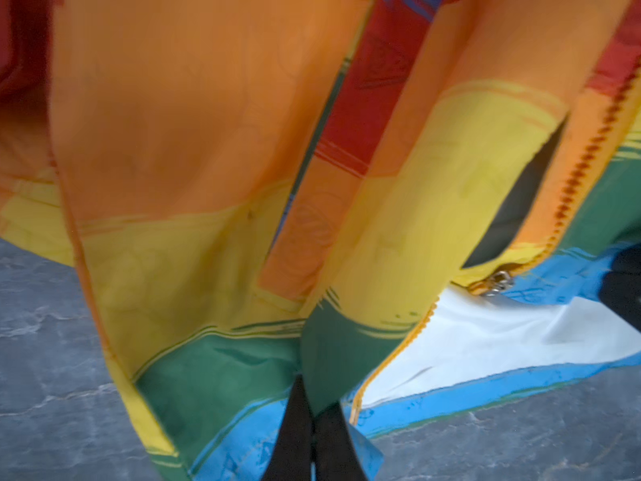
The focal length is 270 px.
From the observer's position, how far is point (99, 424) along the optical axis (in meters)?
0.135

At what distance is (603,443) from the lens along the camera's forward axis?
0.243 meters

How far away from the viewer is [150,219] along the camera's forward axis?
84mm

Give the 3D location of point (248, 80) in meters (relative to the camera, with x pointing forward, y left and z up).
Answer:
(0.080, 0.022, 0.045)

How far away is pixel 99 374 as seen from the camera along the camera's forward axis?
0.422 feet

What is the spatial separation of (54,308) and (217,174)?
0.343 feet

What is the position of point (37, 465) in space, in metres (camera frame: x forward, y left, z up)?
(0.132, 0.145, -0.107)

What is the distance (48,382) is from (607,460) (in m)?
0.415

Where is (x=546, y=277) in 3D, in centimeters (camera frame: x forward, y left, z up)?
(15.6, -12.4, -1.9)

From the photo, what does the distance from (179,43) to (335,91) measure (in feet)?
0.189

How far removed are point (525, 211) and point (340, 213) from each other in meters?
0.079

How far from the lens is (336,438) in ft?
0.209

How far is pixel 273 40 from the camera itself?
80mm

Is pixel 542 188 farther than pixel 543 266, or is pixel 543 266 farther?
pixel 543 266

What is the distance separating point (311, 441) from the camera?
63mm

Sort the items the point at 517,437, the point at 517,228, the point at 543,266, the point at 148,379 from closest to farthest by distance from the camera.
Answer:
the point at 148,379, the point at 517,228, the point at 543,266, the point at 517,437

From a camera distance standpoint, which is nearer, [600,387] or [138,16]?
[138,16]

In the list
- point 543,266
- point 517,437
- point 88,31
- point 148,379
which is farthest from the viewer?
point 517,437

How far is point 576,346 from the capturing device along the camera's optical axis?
194 millimetres

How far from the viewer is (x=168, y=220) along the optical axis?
8.6 centimetres

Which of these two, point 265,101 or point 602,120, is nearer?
point 265,101

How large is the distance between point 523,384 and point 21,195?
0.971ft

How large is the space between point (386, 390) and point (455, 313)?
0.200 ft
